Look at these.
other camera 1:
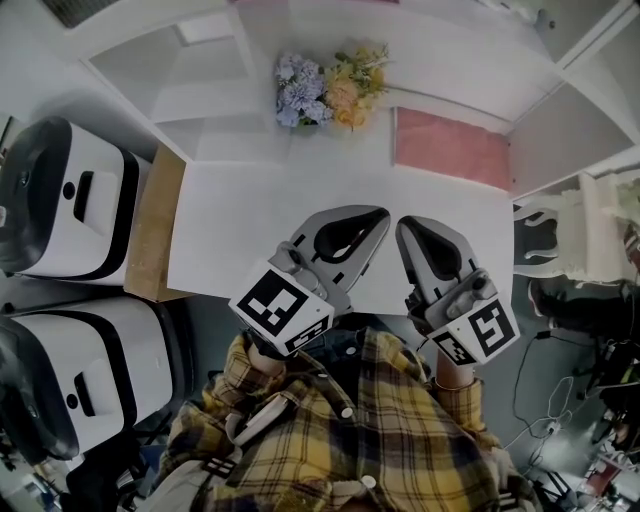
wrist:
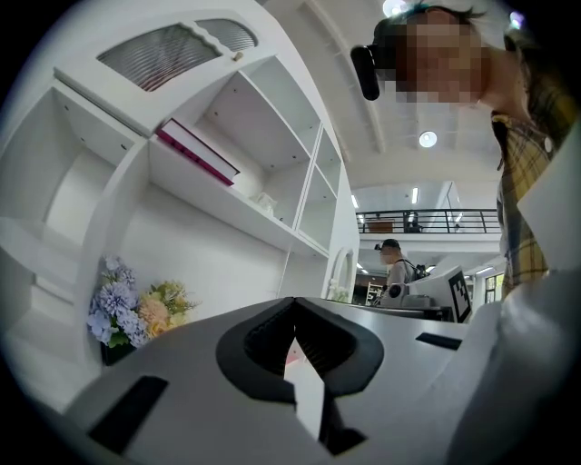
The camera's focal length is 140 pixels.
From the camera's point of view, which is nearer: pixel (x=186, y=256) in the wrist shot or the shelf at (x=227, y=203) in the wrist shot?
the shelf at (x=227, y=203) in the wrist shot
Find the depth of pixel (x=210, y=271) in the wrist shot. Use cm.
43.2 centimetres
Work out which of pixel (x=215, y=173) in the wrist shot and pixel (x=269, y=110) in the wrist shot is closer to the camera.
pixel (x=215, y=173) in the wrist shot
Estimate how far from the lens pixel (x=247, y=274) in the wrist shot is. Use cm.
55.9 centimetres
